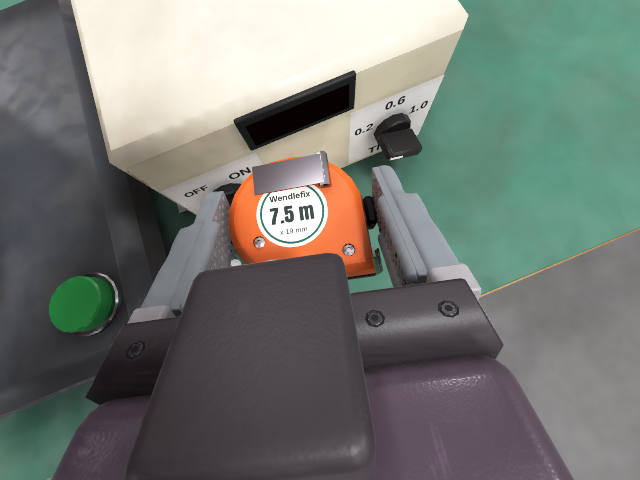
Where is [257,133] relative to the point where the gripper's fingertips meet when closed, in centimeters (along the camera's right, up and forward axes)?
(-3.0, 4.8, 2.7)

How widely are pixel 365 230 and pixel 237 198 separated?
2.66 inches

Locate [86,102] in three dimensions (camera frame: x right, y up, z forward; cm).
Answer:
(-22.1, 13.0, 26.6)

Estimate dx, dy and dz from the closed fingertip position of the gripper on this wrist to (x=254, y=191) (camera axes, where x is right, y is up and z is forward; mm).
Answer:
(-23, 3, -12)

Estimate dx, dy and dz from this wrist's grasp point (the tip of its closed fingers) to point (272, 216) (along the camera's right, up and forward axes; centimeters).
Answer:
(-1.3, -1.0, -1.6)

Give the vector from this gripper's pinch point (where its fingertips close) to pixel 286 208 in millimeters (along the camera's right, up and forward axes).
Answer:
(-7, -6, -15)

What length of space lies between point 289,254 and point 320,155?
5.3cm

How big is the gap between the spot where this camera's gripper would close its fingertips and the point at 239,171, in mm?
87

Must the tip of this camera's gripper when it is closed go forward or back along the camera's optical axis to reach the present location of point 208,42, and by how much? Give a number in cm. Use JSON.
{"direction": "forward", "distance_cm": 2.0}

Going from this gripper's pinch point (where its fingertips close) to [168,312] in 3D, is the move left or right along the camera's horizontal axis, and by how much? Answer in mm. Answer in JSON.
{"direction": "left", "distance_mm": 39}

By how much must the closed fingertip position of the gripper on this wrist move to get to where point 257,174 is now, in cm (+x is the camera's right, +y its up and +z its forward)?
(-2.2, 1.2, -1.0)

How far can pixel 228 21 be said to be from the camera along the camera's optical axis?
0.179m

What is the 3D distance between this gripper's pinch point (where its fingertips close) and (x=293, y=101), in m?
0.064

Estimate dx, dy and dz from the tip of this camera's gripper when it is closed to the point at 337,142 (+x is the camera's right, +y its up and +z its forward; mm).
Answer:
(25, 60, 79)

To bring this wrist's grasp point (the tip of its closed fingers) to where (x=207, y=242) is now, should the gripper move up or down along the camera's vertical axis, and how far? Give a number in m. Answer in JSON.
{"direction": "down", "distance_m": 0.023}

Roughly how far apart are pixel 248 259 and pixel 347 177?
65mm

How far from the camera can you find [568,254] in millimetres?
254

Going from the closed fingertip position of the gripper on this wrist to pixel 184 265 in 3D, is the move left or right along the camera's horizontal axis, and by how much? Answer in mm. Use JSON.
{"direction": "left", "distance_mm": 41}

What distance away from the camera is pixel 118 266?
0.731 ft

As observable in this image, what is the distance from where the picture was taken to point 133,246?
236 millimetres
